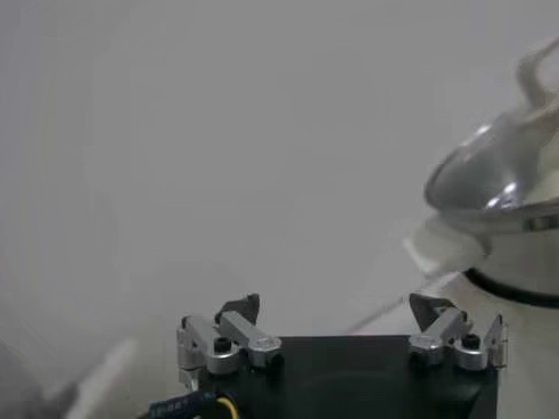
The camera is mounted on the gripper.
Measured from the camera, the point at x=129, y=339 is 68.0 centimeters away.
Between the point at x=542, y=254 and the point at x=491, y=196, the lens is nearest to the point at x=542, y=254.
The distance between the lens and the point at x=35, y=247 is 66.7 centimeters.
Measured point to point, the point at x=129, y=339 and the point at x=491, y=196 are 62.4 centimeters apart.
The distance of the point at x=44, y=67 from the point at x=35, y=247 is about 29.2 centimeters.
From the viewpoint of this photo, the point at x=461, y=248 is 25.5 centimeters away.
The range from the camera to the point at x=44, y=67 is 61.1 centimeters.
